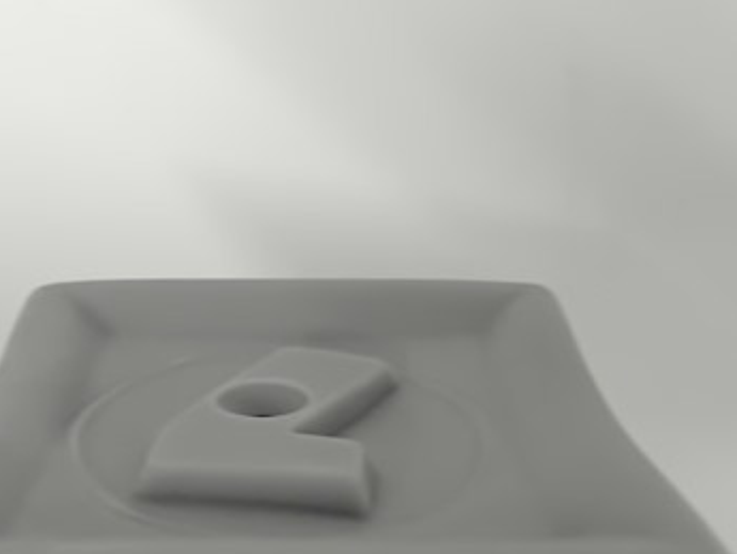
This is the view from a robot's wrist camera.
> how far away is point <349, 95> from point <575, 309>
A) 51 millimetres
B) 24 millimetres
A
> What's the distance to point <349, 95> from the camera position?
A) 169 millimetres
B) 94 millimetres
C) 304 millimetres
A
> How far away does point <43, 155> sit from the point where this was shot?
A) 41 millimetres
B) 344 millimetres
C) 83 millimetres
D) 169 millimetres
D
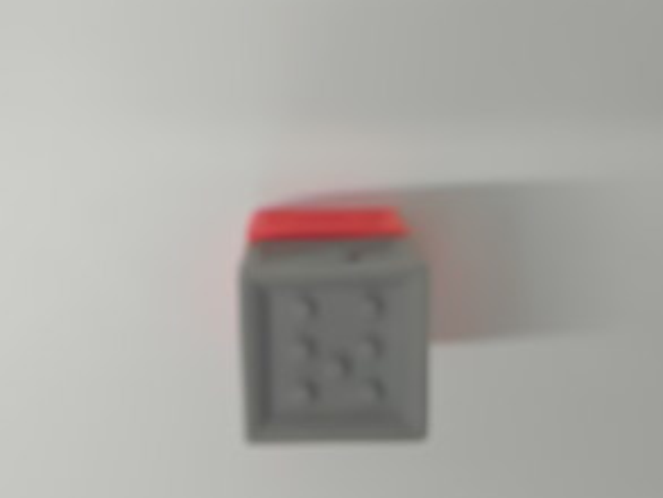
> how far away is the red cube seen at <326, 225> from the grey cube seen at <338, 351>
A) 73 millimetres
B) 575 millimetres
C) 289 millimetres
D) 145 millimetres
A
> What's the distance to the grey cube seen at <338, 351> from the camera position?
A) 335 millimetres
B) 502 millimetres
A
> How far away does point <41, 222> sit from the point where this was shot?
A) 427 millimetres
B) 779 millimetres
A
